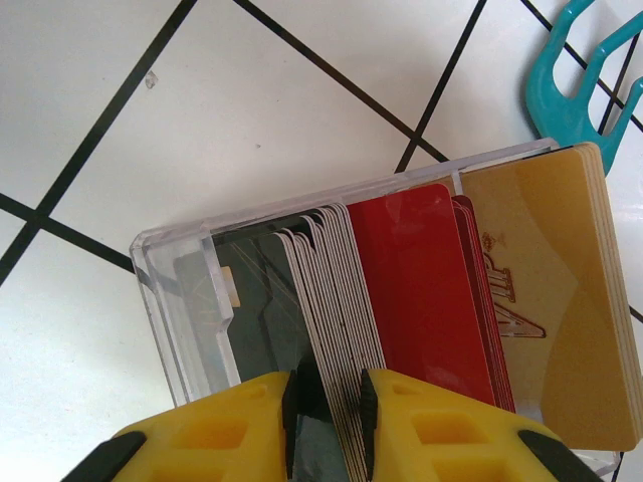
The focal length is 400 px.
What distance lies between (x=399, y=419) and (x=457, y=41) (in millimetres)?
173

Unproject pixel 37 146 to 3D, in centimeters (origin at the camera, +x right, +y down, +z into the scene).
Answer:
(-8.5, -3.0, 11.7)

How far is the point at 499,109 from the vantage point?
18.9cm

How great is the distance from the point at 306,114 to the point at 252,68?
0.083ft

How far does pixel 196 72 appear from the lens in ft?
0.444

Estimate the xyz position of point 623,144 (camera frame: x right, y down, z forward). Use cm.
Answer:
(17.3, -5.8, 22.5)

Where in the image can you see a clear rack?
(176,300)

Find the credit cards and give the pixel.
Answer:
(332, 291)

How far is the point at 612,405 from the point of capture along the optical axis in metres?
0.114

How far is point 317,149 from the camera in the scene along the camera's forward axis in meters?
0.152

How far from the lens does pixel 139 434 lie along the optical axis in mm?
64

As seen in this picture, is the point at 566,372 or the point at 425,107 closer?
the point at 566,372

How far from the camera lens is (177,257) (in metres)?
0.130

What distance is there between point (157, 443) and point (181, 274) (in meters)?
0.074

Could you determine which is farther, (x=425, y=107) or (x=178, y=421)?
(x=425, y=107)

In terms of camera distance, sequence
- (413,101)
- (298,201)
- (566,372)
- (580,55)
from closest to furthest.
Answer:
(566,372) → (298,201) → (413,101) → (580,55)

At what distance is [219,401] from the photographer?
0.075 meters

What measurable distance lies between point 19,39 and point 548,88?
8.39 inches

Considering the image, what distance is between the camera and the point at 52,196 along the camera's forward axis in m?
0.119
